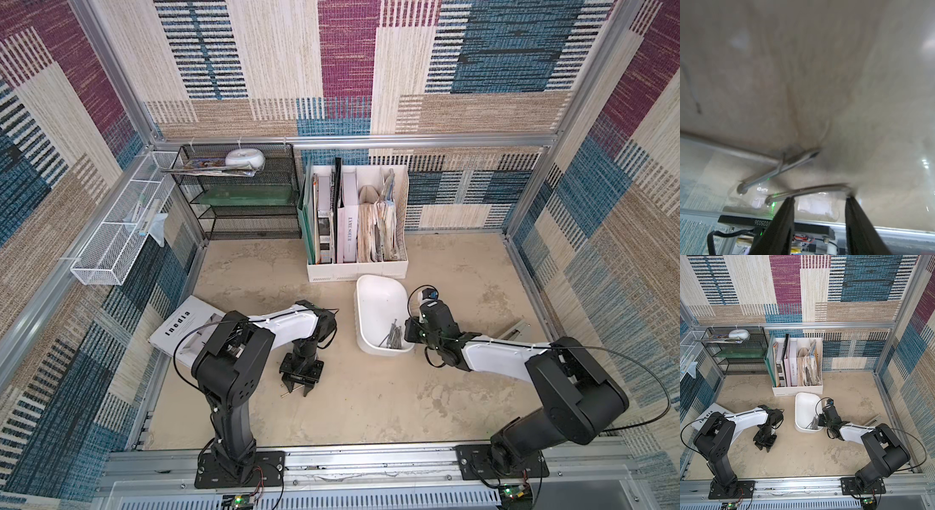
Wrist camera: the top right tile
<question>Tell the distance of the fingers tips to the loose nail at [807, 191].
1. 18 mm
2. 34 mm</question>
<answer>1.</answer>
